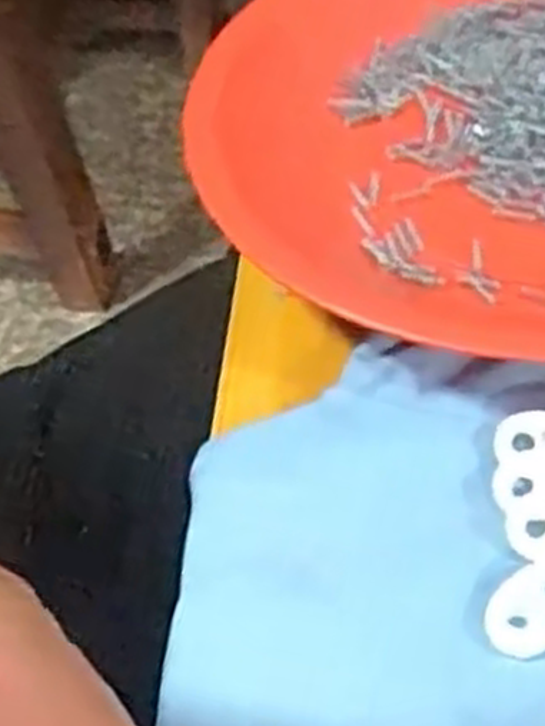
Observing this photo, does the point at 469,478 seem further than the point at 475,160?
No

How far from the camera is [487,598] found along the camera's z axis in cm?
21.7

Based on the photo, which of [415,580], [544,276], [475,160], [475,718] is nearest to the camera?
[475,718]

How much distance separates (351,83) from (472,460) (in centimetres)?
14.1

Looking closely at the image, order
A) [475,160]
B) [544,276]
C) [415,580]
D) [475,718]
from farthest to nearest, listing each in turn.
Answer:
[475,160]
[544,276]
[415,580]
[475,718]

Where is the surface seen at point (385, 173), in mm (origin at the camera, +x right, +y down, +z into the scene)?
(32, -52, 304)

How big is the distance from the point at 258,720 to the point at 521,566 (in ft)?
0.198

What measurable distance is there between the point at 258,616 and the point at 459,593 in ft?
0.139

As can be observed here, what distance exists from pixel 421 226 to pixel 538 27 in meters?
0.094

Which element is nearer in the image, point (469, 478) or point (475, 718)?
point (475, 718)

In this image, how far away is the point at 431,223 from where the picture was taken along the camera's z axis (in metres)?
0.289

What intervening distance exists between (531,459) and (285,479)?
0.054 m

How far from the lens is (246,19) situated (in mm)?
317

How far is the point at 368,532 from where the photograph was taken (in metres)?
0.236

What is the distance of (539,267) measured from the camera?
270 millimetres

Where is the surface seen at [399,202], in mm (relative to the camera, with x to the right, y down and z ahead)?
(35, -43, 297)

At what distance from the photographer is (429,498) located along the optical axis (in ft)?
0.775

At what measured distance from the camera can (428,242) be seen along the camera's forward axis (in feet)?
0.929

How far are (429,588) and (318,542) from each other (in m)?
0.027

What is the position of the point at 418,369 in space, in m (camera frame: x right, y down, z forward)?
(0.034, 0.001, 0.252)

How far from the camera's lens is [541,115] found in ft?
0.984

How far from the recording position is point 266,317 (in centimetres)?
27.4
